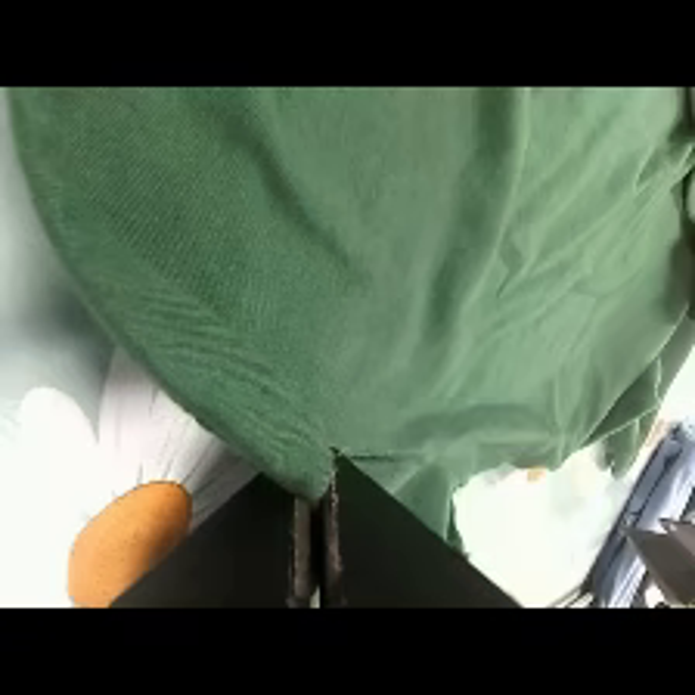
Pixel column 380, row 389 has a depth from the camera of 10.2 inches.
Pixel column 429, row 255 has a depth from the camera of 9.7 inches.
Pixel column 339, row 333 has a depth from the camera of 8.9 inches.
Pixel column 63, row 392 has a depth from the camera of 6.3 inches.
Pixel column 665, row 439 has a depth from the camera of 28.1 inches.
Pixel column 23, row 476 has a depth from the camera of 6.4 inches.
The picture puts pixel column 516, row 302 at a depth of 12.4 inches.
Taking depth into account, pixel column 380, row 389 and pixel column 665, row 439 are 21.8 inches apart.
